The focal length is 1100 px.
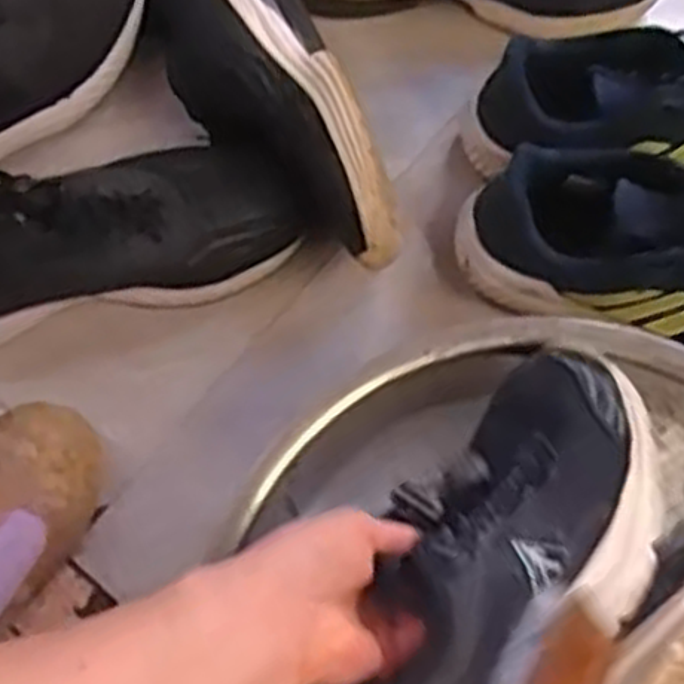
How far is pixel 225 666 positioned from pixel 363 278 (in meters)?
0.381

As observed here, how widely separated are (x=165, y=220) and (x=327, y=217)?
0.109 metres

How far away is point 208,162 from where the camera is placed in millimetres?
752

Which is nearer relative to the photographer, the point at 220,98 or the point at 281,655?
the point at 281,655

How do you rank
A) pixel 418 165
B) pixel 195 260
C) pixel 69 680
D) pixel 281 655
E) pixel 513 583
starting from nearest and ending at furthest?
1. pixel 69 680
2. pixel 281 655
3. pixel 513 583
4. pixel 195 260
5. pixel 418 165

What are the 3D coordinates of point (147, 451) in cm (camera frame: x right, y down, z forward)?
(-13.1, 7.3, 74.7)

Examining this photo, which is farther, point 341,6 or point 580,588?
point 341,6

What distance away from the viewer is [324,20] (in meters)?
0.824

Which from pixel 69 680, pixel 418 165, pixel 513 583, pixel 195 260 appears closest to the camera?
pixel 69 680

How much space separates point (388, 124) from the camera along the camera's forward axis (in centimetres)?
80.8

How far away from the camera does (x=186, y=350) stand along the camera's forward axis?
75.9 cm

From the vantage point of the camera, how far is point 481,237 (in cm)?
71.9

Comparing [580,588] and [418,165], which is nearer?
[580,588]

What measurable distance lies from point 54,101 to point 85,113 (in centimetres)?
3.3

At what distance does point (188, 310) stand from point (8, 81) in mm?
197

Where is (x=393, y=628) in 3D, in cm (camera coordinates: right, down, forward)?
(2.3, 12.7, 50.0)

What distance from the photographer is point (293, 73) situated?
0.705 metres

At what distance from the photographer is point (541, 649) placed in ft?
1.575

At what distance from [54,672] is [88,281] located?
0.347 metres

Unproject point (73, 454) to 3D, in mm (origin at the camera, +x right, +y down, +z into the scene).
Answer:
(-172, 71, 712)

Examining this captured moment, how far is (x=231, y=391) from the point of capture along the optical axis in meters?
0.757

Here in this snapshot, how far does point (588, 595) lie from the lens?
50.9 cm

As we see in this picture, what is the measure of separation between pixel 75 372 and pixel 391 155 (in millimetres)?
273
